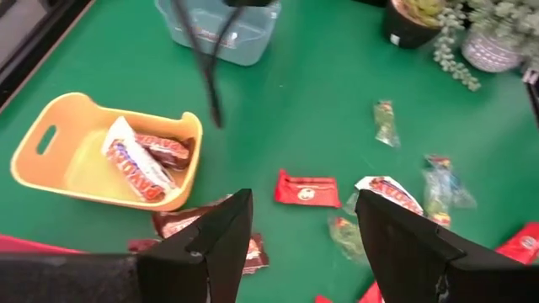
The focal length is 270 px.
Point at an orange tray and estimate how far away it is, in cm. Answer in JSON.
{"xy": [50, 147], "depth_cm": 27.3}
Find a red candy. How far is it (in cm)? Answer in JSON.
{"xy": [307, 189], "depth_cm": 30.5}
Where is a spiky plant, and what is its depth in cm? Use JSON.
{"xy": [477, 26], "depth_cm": 40.2}
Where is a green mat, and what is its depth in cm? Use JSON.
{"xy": [320, 108], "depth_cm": 38.0}
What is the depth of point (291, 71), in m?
0.405
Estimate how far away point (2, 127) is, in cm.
31.4
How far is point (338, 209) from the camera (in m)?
0.317
